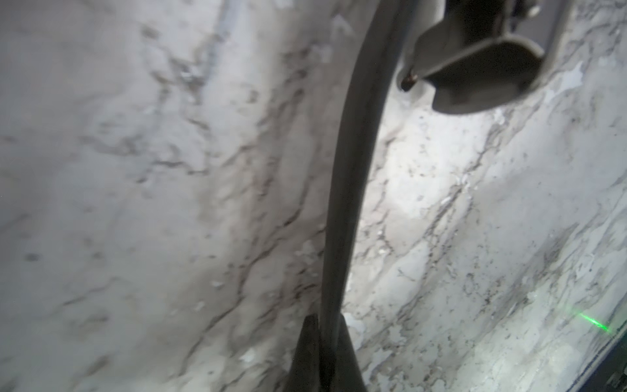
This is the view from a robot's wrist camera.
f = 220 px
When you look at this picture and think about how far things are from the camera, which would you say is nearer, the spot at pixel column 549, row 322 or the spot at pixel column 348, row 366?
The spot at pixel column 348, row 366.
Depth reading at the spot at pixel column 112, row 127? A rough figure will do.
~63 millimeters.
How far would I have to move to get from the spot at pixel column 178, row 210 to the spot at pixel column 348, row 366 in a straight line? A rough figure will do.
~70 millimeters.
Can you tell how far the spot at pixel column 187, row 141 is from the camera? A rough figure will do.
~71 millimeters.
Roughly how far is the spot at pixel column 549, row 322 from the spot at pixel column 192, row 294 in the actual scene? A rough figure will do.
~287 millimeters.
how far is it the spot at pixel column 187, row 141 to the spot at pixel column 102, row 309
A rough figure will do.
~60 millimeters.
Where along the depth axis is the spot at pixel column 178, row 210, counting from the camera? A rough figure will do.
~74 millimeters.
